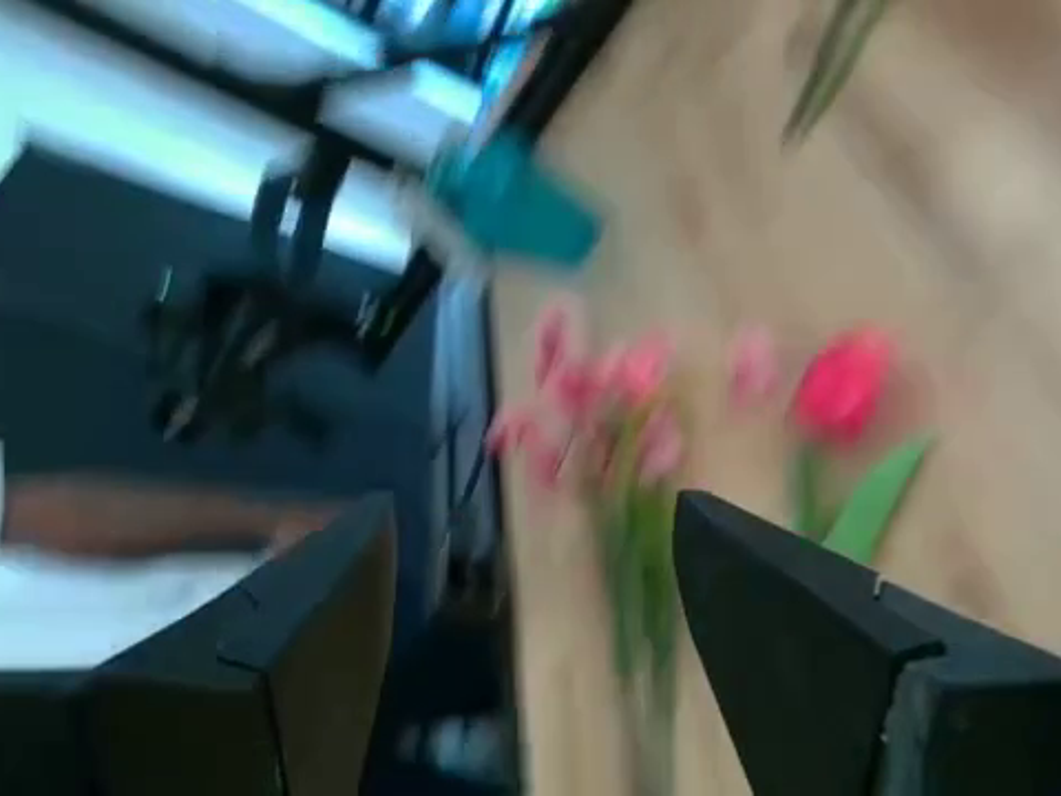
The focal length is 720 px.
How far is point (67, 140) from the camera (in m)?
2.767
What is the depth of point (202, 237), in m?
2.734
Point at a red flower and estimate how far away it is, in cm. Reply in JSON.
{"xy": [845, 376], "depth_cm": 30.6}
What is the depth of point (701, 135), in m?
0.461
